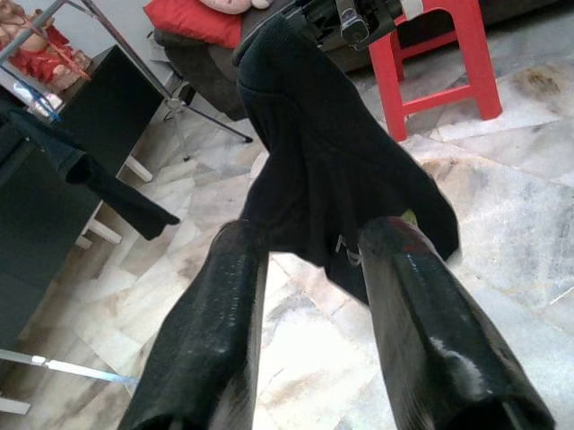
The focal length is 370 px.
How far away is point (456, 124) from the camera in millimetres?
1124

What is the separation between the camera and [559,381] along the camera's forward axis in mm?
673

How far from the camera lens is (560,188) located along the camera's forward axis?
34.25 inches

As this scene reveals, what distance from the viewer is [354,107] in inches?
10.48

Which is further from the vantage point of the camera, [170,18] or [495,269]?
[170,18]

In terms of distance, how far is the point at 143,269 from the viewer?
1383 mm

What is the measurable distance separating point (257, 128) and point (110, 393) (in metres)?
1.16

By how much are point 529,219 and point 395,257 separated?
0.96 meters

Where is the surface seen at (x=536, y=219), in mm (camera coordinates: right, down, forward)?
(584, 15, 852)

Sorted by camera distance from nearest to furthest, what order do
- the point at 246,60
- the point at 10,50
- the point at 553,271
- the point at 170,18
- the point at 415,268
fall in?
the point at 415,268 → the point at 246,60 → the point at 553,271 → the point at 10,50 → the point at 170,18

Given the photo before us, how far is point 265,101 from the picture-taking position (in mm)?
268

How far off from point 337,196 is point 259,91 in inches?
4.22

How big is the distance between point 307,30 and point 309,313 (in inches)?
31.45

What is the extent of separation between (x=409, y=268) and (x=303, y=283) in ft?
3.17

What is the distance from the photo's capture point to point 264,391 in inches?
34.95

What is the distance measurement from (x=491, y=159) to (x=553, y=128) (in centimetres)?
17.0

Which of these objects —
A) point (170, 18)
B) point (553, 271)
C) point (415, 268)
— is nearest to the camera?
point (415, 268)

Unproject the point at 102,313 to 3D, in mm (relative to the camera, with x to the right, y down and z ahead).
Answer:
(-705, 375, 1350)

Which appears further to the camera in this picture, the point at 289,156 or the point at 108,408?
the point at 108,408

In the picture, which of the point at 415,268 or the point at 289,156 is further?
the point at 289,156

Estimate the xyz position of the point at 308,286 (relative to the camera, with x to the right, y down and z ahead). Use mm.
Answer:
(49, 203, 1007)

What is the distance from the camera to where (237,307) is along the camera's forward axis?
2.42 inches

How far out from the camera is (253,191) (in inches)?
12.55
